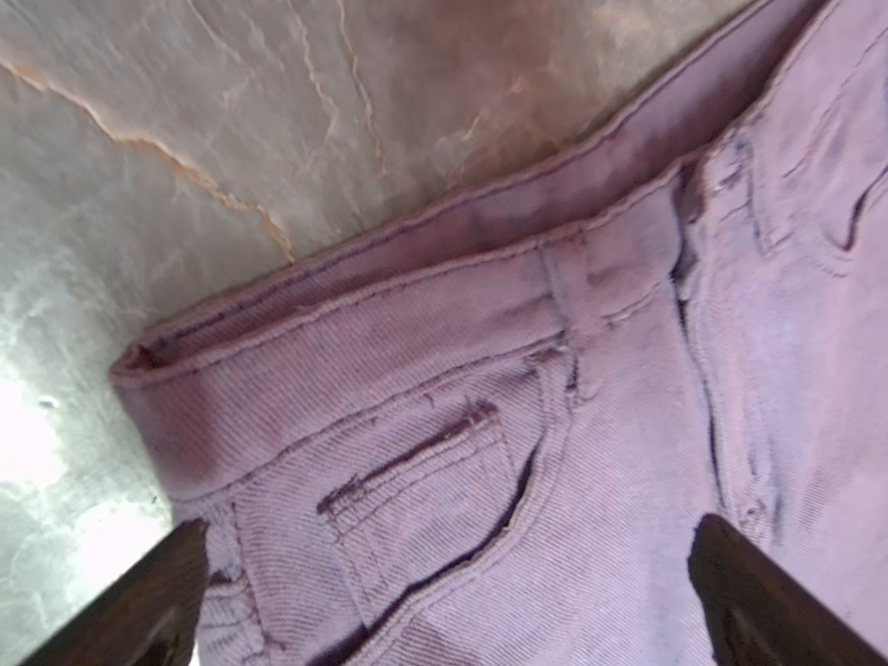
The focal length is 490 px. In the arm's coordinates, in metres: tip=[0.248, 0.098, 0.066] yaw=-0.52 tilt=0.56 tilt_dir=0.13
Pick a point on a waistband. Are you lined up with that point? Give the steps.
Waistband: at (448, 289)
Where the gripper would land: (378, 438)
Error right in the picture ≈ 0.021 m
Error up in the picture ≈ 0.038 m
Picture right, in the arm's axes = (cos(yaw), sin(yaw)) = (cos(-0.52), sin(-0.52)) = (0.868, -0.497)
Picture up, in the arm's axes = (-sin(yaw), cos(yaw)) = (0.497, 0.868)
Move = error right × picture right + error up × picture up = 0.021 × (0.868, -0.497) + 0.038 × (0.497, 0.868) = (0.037, 0.023) m
New position = tip + move = (0.248, 0.098) + (0.037, 0.023) = (0.285, 0.121) m
Distance to move = √(0.037² + 0.023²) = 0.044 m
Lined up (within 0.02 m)? 0.044 ≥ 0.02, so no
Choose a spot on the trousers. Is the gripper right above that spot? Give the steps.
Trousers: at (452, 428)
Where the gripper would land: (378, 438)
Error right in the picture ≈ 0.023 m
Error up in the picture ≈ -0.002 m
Picture right, in the arm's axes = (cos(yaw), sin(yaw)) = (cos(-0.52), sin(-0.52)) = (0.868, -0.497)
Picture up, in the arm's axes = (-sin(yaw), cos(yaw)) = (0.497, 0.868)
Move = error right × picture right + error up × picture up = 0.023 × (0.868, -0.497) + (-0.002) × (0.497, 0.868) = (0.019, -0.013) m
New position = tip + move = (0.248, 0.098) + (0.019, -0.013) = (0.267, 0.085) m
Distance to move = √(0.019² + (-0.013)²) = 0.023 m
Lined up (within 0.02 m)? 0.023 ≥ 0.02, so no
